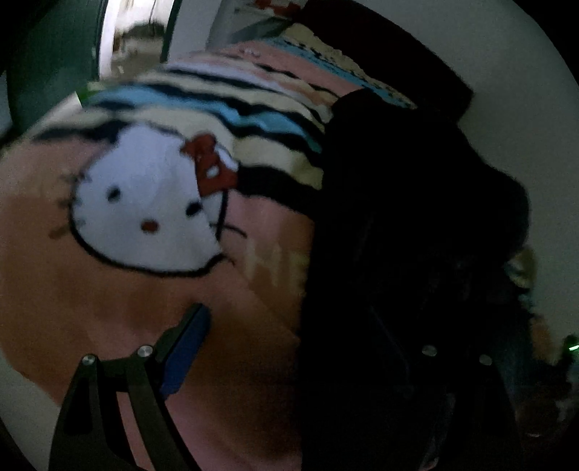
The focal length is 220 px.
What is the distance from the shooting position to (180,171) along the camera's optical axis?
0.515 feet

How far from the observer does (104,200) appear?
11.9 centimetres

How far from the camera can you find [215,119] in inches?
8.13

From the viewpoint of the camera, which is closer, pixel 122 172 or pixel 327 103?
pixel 122 172

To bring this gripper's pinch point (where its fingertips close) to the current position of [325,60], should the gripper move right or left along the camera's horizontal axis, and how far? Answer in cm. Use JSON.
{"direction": "right", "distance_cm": 22.3}

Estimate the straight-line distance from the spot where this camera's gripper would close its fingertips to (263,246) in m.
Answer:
0.040

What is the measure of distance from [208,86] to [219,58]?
0.630 feet

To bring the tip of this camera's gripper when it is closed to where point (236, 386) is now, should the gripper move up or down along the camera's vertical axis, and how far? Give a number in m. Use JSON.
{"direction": "down", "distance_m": 0.046}

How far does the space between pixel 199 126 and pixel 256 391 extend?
9.17 inches

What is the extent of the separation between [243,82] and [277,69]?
0.192 meters

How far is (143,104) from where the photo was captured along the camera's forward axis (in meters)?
0.203

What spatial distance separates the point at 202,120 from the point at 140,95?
0.473 feet

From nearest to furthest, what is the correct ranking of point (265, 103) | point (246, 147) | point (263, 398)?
1. point (263, 398)
2. point (246, 147)
3. point (265, 103)

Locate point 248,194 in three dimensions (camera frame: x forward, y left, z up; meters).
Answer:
(0.166, 0.029, 0.038)

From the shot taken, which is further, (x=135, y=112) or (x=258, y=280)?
(x=135, y=112)

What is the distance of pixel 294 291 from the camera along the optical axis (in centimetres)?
14.3

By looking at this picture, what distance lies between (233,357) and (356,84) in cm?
117.6

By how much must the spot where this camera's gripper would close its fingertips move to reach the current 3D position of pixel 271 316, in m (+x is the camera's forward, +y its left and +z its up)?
(0.000, 0.009, -0.010)

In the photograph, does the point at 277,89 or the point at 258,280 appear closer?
the point at 258,280

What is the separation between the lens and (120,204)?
0.125 metres

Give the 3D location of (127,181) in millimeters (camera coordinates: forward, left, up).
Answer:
(133, 121, 48)

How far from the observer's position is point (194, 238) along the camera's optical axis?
137 millimetres

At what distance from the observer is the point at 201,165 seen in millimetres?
167

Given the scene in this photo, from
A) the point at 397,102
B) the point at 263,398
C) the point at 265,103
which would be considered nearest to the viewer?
the point at 263,398

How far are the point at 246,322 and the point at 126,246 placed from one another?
0.302ft

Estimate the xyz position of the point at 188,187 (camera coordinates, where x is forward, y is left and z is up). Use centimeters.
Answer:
(15.3, 7.4, 4.3)

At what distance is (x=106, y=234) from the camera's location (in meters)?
0.113
